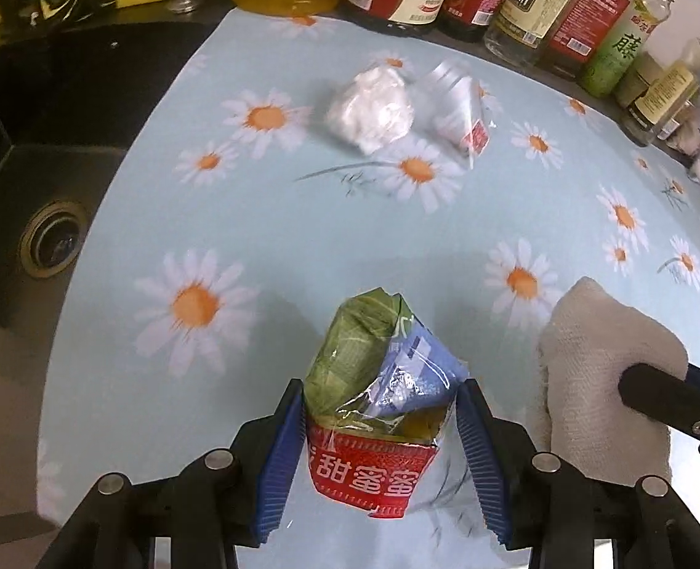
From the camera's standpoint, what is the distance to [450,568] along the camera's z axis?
0.142 metres

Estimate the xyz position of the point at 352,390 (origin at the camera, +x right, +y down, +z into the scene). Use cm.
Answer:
(0.0, 3.1, 10.9)

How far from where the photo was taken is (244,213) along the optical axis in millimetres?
200

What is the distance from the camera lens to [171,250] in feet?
0.600

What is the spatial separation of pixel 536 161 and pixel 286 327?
9.30 inches

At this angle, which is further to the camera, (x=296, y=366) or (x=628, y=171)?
(x=628, y=171)

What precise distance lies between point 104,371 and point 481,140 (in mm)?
266

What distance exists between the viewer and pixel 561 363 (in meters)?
0.130

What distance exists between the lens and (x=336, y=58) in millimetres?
277

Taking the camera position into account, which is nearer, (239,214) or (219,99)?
(239,214)

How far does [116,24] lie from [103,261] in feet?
0.947

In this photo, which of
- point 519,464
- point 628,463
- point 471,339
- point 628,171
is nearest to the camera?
point 519,464

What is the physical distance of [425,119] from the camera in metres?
0.263

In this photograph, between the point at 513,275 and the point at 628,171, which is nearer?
the point at 513,275

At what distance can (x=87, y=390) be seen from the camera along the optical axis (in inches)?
5.71

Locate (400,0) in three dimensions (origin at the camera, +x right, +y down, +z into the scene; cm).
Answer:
(3.9, -25.9, 27.4)

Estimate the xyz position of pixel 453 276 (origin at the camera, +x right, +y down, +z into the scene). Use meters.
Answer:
(0.058, -0.005, 0.208)

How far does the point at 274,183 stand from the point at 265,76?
10.8 centimetres

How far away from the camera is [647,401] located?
10.6cm

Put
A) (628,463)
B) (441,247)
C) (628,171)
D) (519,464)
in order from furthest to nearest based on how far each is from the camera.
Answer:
(628,171) > (441,247) > (628,463) > (519,464)

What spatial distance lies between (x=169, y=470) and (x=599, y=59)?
55.0 cm

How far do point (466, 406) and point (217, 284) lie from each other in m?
0.131

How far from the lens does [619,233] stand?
26.1 centimetres
